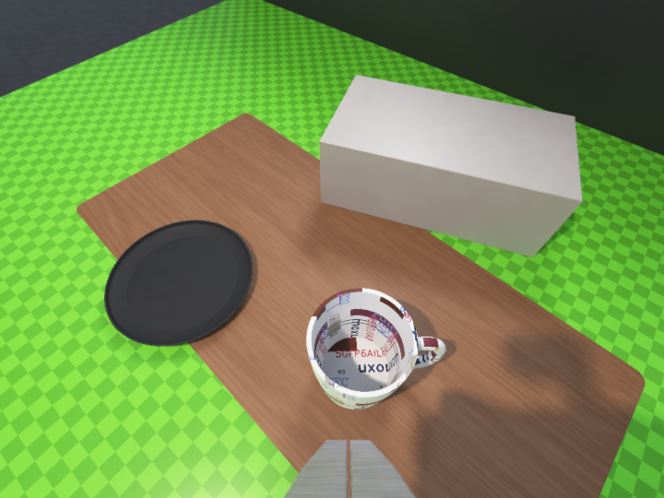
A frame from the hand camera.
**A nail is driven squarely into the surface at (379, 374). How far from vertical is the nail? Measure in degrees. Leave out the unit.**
0

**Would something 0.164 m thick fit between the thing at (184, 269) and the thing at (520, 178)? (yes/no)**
no

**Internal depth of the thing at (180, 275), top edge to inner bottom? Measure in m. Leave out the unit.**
0.009

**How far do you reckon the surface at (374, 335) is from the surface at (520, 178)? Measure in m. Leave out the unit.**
0.205

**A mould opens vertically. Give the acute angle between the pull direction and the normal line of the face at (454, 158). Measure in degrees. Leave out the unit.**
0

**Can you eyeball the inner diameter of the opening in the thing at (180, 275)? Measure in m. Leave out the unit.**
0.147

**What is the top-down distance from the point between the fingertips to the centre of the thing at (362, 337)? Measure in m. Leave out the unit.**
0.082

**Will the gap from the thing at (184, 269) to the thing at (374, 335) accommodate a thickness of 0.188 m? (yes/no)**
no

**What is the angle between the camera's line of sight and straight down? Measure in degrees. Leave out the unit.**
34

